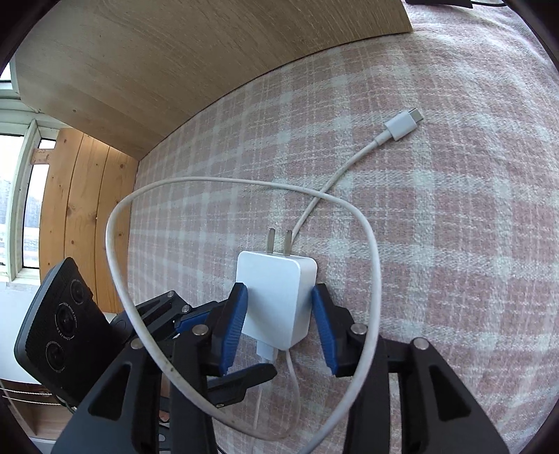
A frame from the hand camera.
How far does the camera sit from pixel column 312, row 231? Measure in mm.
Close to 133 millimeters.
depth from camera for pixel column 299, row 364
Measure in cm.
Maybe 13.0 centimeters.
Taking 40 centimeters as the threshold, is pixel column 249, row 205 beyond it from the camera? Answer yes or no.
No
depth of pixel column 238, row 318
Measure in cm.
Depth: 9.7 centimeters.
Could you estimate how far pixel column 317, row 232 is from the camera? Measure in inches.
It's 5.1 inches away.
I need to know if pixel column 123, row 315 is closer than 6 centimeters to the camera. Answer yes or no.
No
